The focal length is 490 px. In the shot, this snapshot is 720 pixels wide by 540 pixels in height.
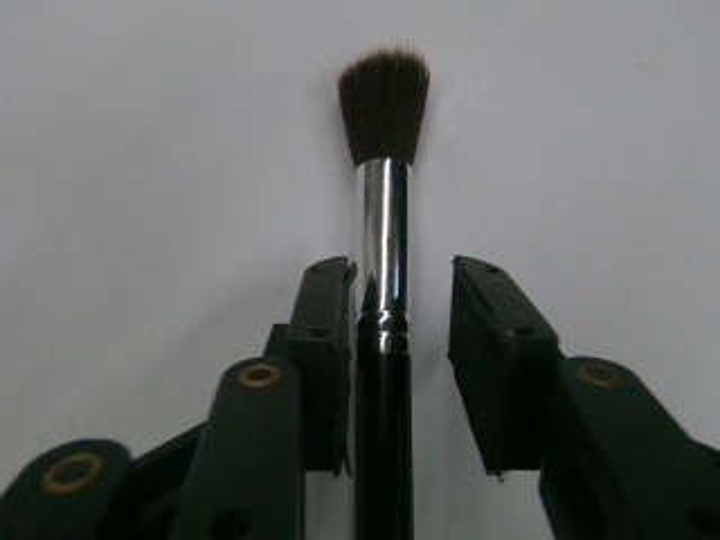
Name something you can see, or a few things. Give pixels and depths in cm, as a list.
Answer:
- makeup brush [383,226]: 9.7 cm

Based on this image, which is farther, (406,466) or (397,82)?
(397,82)

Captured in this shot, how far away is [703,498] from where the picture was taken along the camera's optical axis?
0.05m

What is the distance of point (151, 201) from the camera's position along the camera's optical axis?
0.12 metres

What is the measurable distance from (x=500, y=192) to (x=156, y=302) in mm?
91

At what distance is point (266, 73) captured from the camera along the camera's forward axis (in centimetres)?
13.5

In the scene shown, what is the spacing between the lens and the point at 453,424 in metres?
0.11

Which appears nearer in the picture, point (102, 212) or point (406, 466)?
point (406, 466)

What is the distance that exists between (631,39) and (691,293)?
0.08 metres

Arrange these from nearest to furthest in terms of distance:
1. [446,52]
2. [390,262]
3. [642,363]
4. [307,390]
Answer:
[307,390], [390,262], [642,363], [446,52]

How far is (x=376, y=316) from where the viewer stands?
0.300 feet

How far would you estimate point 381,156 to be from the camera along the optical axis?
0.10 meters

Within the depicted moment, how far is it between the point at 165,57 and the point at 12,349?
8.5cm

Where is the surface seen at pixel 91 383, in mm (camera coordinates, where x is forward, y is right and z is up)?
(107, -60, -25)

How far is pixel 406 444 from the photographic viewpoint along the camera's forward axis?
85 mm

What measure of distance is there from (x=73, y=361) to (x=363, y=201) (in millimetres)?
74

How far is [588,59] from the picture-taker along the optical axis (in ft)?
0.48

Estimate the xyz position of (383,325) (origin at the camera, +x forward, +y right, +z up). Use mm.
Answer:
(91, 4, -10)
